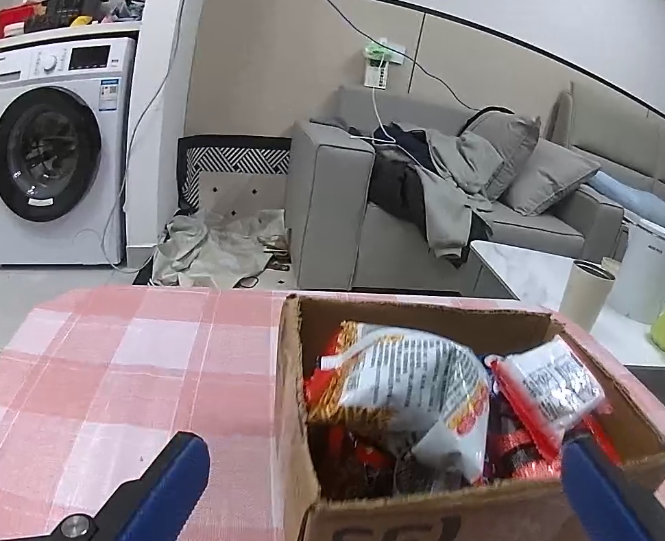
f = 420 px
- the washing machine at pixel (52, 151) range from camera (cm): 153.0
- closest between the large white-and-red pack at pixel (417, 377) and the smaller white pack at pixel (553, 380): large white-and-red pack
- nearer to lens (the pink checked tablecloth at pixel (120, 406) / the grey sofa at pixel (367, 212)): pink checked tablecloth
- straight-line distance the large white-and-red pack at pixel (417, 377) to the grey sofa at pixel (367, 212) (cm): 150.8
- point (44, 222) depth estimate (cm): 170.6
- point (275, 305) depth from viewpoint (cm): 60.3
- depth at point (535, 467) (cm): 21.7
